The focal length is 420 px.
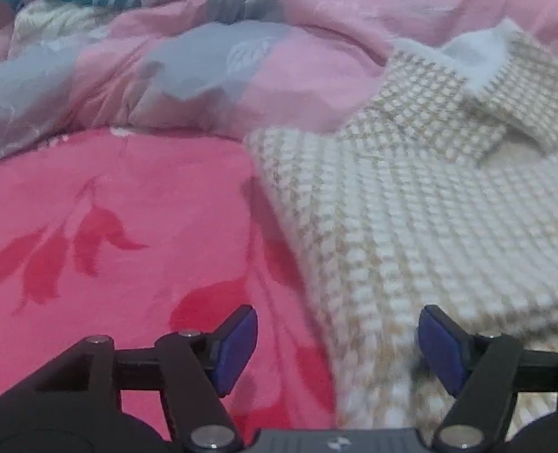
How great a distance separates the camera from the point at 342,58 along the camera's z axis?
1.336 feet

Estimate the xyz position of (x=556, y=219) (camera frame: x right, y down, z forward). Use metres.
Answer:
(0.181, -0.004, 0.236)

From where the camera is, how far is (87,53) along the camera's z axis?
0.432 metres

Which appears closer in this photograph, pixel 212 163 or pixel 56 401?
pixel 56 401

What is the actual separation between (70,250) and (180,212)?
0.283ft

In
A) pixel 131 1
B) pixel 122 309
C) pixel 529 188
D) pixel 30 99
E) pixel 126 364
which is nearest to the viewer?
pixel 126 364

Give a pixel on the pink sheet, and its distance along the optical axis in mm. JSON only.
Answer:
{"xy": [80, 225], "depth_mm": 296}

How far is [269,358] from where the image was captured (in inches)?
7.86

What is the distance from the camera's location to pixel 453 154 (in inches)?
12.80

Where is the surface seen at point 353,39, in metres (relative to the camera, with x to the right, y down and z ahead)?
(0.075, -0.199, 0.413)

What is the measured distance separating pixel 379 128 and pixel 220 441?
0.304 meters

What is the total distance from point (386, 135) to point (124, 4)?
0.416 metres

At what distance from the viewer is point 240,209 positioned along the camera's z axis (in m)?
0.304

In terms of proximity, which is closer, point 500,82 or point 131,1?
point 500,82

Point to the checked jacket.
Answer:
(475,214)

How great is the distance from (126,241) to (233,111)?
0.559ft

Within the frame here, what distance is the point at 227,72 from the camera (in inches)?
15.50

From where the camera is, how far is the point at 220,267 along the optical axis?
0.255 m

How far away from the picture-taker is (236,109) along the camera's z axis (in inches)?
15.11
